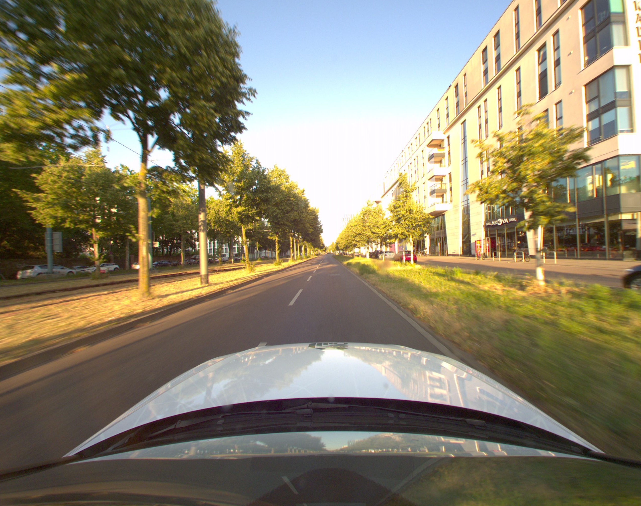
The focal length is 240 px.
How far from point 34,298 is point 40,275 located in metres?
24.0

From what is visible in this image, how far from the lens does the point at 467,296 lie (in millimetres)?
6465

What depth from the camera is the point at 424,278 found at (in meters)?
10.7

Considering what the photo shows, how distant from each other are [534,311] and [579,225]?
90.4 ft

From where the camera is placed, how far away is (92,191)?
16259 millimetres

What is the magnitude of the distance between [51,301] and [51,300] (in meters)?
0.55

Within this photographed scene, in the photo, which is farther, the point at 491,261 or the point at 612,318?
the point at 491,261

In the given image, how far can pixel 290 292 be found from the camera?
9482mm

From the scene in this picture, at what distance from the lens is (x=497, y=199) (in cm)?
779

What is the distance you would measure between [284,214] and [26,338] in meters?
22.2

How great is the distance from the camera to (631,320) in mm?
3921

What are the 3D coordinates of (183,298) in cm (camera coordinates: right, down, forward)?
(-443, 146, 750)

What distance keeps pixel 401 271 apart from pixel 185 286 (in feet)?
39.1

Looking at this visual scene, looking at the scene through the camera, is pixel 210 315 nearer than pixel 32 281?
Yes

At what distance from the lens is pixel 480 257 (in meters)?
25.5

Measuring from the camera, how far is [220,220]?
3726cm

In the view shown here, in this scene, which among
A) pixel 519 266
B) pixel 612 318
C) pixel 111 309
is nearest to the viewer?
pixel 612 318

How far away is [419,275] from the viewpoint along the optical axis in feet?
39.6

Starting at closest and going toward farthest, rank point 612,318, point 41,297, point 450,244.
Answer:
point 612,318 < point 41,297 < point 450,244

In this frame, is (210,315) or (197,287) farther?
(197,287)

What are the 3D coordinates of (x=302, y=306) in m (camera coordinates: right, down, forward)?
(-0.64, 1.55, 6.89)

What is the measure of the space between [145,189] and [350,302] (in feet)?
23.5

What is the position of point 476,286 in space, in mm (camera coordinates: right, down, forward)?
(5101, 1152, 8075)
